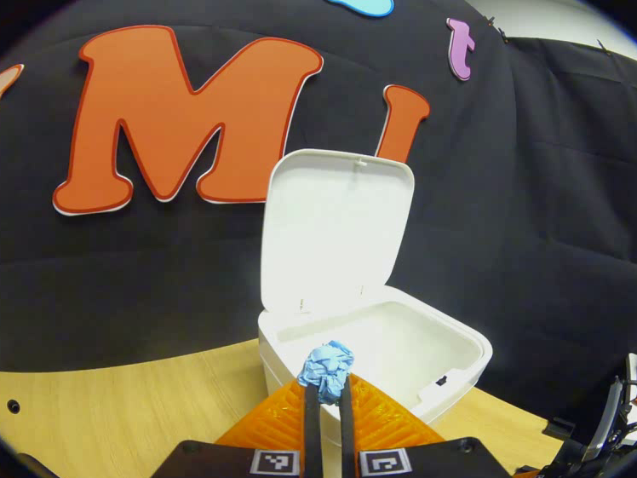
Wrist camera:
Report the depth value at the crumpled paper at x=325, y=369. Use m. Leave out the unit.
0.12
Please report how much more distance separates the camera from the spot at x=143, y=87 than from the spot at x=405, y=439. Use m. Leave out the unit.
0.18
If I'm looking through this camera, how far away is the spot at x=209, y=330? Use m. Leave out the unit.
0.47
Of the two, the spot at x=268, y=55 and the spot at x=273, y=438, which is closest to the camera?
spot at x=273, y=438
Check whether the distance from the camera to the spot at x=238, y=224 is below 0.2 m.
Nope
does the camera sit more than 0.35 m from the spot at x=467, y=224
Yep
